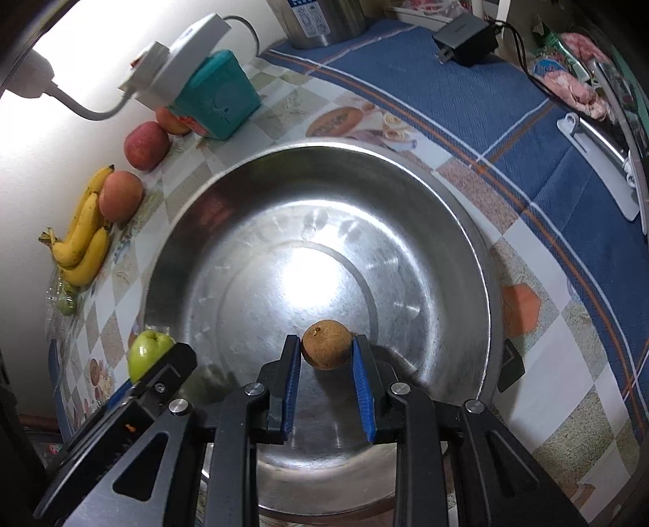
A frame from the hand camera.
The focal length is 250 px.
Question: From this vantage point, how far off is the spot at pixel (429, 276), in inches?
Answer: 4.9 in

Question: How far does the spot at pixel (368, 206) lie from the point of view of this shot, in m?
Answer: 0.145 m

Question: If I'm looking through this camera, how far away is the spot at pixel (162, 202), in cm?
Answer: 23.5 cm

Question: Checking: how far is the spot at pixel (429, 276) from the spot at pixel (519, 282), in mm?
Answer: 57 mm

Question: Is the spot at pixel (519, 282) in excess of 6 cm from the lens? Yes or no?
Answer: Yes

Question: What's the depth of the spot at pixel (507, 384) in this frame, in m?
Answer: 0.099 m

